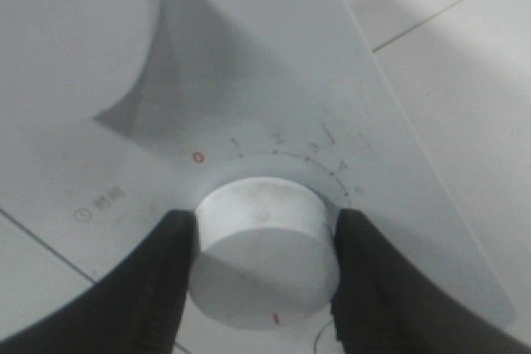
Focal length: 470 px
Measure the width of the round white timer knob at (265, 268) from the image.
about 0.031 m
